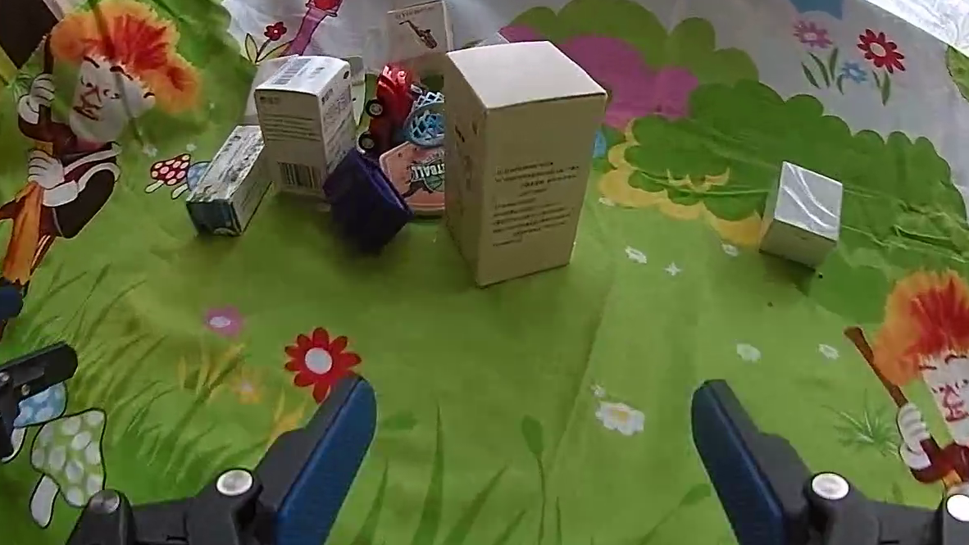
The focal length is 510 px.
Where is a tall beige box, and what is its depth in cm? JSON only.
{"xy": [525, 111], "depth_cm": 17.5}
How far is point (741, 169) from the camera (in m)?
0.302
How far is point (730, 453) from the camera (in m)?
0.086
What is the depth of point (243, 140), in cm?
26.2
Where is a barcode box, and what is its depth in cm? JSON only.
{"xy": [302, 100], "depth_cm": 22.3}
